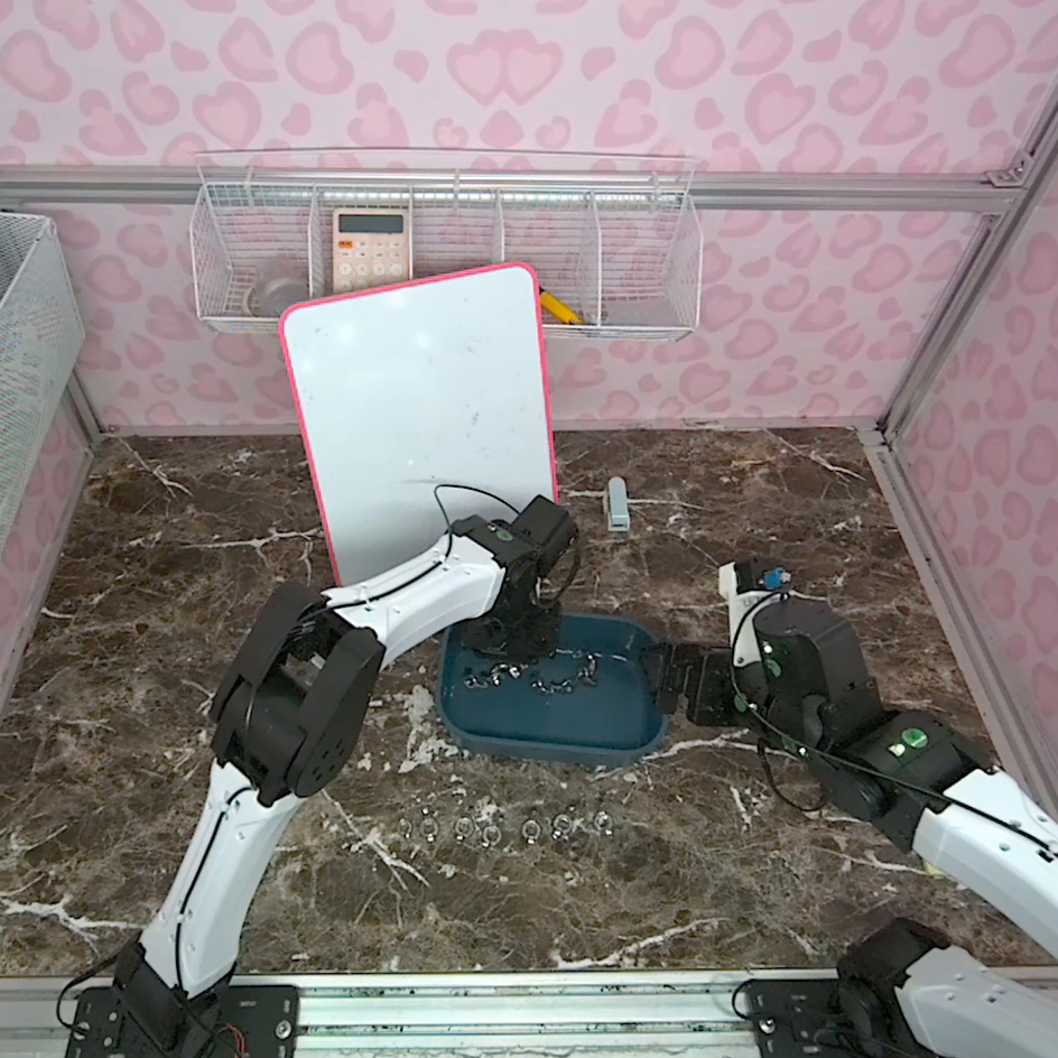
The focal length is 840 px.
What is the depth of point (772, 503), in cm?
114.6
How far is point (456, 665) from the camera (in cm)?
97.5
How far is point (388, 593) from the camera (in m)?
0.628
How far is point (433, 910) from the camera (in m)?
0.818
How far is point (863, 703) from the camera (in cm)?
60.2
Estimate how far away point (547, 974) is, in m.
0.782
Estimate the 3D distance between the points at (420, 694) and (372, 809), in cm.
14.1
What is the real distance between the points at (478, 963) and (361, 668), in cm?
40.6
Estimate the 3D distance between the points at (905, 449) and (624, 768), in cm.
71.8
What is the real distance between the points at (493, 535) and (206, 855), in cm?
34.7
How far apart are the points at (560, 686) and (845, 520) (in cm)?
47.4
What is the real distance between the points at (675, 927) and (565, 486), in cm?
55.9
